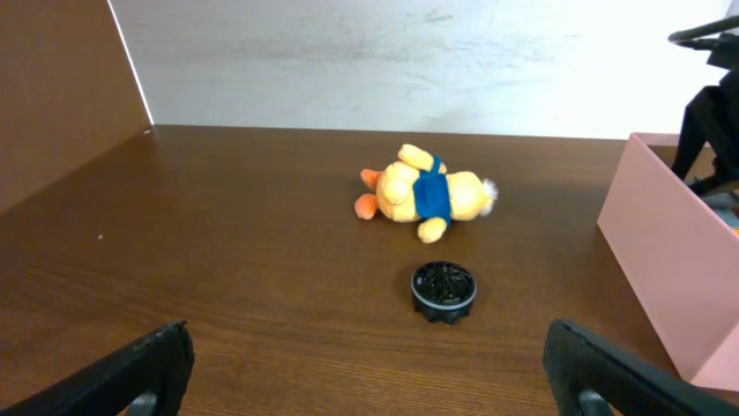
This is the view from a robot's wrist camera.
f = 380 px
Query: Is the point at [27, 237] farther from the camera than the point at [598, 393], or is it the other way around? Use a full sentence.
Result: Of the point at [27, 237] and the point at [598, 393], the more remote from the camera is the point at [27, 237].
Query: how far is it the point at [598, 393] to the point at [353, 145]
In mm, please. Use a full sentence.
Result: The distance from the point at [598, 393] to the point at [353, 145] is 525 millimeters.
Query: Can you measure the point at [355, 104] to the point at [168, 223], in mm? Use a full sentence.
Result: The direct distance between the point at [355, 104] and the point at [168, 223] works out to 326 millimeters.
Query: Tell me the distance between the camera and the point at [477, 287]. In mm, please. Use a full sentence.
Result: Seen from the camera, the point at [477, 287] lies at a depth of 329 millimeters.
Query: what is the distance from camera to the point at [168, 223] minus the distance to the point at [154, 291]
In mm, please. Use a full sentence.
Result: The depth offset of the point at [168, 223] relative to the point at [154, 291] is 89 millimeters.
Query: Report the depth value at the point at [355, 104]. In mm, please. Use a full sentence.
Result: Judging by eye, the point at [355, 104] is 601 millimeters from the camera.
